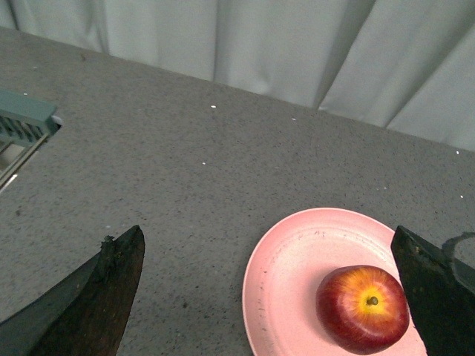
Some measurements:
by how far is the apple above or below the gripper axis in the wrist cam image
down: 15.2 centimeters

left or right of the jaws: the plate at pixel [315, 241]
right

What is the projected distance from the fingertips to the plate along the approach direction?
approx. 19.7 centimeters

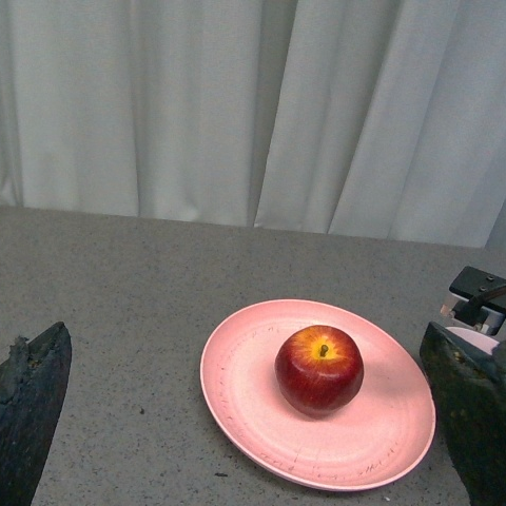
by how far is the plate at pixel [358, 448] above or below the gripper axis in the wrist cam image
down: 27.3 centimeters

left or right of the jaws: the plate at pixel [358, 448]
right

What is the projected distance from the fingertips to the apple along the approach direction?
approx. 20.2 centimeters

